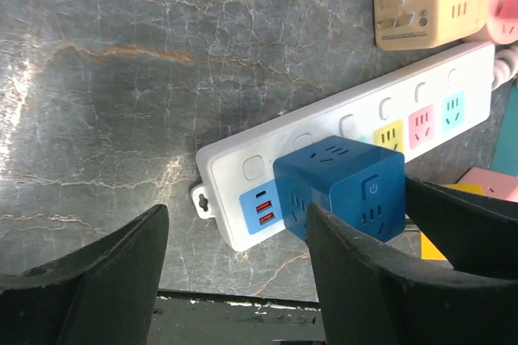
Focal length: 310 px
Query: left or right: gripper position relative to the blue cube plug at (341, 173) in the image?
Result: Left.
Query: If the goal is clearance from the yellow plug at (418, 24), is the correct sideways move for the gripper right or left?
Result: Left.
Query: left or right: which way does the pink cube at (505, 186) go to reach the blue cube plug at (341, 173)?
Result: Left.
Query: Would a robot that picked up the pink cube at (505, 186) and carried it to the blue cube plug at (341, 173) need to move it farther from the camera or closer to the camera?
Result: Closer.
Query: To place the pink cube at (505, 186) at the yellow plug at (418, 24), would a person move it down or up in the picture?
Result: Up.
